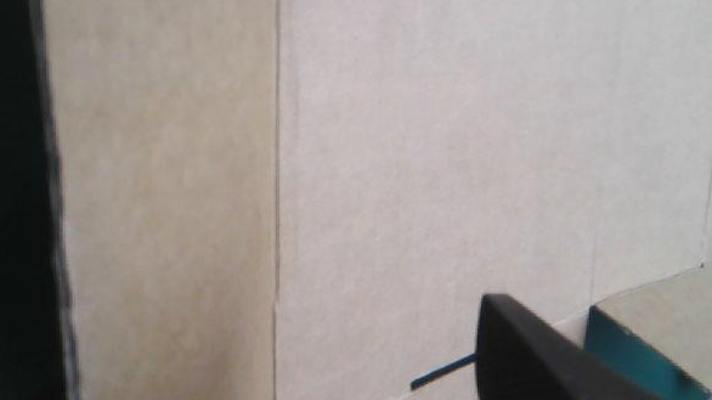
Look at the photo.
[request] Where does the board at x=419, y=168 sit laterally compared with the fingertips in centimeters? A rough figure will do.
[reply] 4 right
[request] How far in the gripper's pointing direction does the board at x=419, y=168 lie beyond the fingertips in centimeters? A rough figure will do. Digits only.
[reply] 10
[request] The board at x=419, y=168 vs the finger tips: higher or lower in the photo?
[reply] higher
